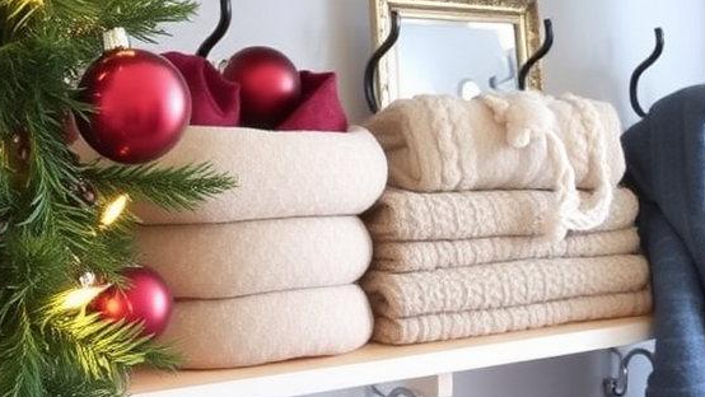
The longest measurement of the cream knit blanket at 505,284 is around 1 ft.
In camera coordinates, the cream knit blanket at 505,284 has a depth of 5 ft.
